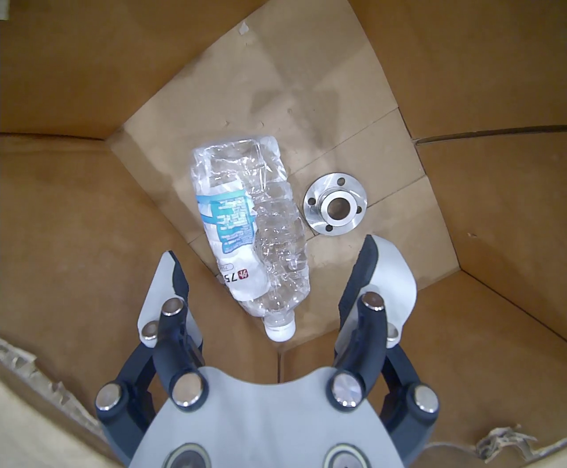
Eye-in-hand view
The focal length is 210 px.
Of the two, the spot at pixel column 451, row 436 and the spot at pixel column 385, row 232, the one nearest the camera is the spot at pixel column 451, row 436.
Of the two, the spot at pixel column 335, row 240 and the spot at pixel column 110, row 259, the one nearest the camera is the spot at pixel column 110, row 259.
The camera sees the round metal flange located at column 335, row 208 at a depth of 0.193 meters.
